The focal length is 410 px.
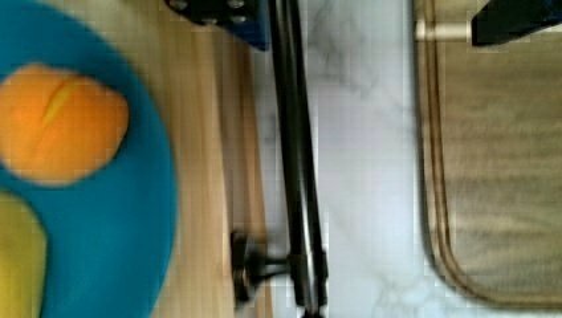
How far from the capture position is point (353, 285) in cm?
34.3

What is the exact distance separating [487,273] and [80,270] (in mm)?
284

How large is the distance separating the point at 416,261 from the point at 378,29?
0.197 meters

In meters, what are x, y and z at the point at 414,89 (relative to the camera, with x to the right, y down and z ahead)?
(0.106, -0.054, 0.343)

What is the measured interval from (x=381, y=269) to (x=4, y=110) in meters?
0.282

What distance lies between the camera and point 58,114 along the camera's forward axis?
179 millimetres

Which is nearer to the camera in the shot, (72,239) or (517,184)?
(72,239)

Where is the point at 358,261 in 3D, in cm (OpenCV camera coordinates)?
(6.0, 9.0, 34.3)

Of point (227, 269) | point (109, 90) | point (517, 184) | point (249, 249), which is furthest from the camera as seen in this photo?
point (517, 184)

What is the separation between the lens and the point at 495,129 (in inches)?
12.67

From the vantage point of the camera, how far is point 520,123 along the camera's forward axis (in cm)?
32.0

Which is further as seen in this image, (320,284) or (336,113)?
(336,113)

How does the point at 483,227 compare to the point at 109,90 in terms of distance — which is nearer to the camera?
the point at 109,90

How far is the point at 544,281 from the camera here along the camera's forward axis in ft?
1.018

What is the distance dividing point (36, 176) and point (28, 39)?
0.095m

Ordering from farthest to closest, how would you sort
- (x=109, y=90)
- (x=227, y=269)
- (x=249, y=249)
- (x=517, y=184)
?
(x=517, y=184) → (x=249, y=249) → (x=227, y=269) → (x=109, y=90)

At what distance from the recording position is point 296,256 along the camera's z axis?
0.852 ft

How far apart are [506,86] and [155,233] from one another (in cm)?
28.1

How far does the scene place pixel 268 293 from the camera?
33.7 centimetres

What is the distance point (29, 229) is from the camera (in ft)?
0.741

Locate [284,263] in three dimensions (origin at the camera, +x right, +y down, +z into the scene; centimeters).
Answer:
(-0.2, 7.0, 26.3)

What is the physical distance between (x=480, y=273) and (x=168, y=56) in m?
0.275

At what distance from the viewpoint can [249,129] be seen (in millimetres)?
342
